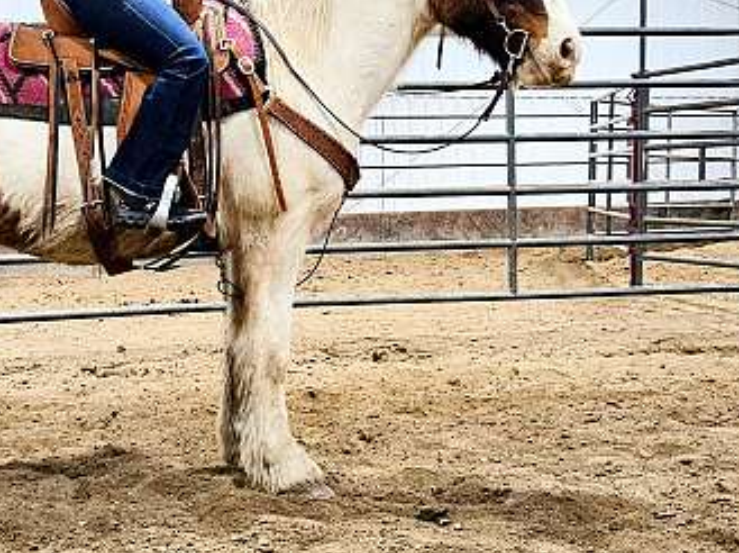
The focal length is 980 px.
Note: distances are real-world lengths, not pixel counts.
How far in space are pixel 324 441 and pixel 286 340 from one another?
2.21 ft

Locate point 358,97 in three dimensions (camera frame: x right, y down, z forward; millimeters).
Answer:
(-37, -570, 3122)

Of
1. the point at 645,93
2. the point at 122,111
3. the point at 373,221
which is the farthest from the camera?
the point at 373,221

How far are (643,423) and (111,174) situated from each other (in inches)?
88.2

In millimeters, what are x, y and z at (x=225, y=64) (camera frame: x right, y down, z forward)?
(-429, -634, 2879)

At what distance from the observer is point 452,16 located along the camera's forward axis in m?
3.17

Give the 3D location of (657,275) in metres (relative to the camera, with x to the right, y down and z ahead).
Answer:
(2.63, -0.02, 9.45)

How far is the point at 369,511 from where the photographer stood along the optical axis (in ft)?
9.30

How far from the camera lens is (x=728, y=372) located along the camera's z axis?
4.83 metres

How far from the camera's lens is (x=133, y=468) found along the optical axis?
3.19 meters

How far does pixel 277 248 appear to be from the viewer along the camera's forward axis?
2.97 metres

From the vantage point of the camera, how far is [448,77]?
536 inches

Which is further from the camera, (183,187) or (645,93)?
(645,93)

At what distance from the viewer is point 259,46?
118 inches

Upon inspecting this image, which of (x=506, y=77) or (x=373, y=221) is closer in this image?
(x=506, y=77)

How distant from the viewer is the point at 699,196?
13.5m

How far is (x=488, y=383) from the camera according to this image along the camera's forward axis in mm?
4608

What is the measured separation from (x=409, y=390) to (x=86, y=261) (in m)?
1.83

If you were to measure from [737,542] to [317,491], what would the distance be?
1.12 metres

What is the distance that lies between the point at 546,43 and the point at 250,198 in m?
1.07

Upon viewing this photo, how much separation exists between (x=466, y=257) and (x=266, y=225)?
8.60 m

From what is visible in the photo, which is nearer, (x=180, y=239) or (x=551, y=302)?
(x=180, y=239)

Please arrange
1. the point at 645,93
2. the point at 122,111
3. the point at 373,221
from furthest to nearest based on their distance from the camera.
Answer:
the point at 373,221 → the point at 645,93 → the point at 122,111
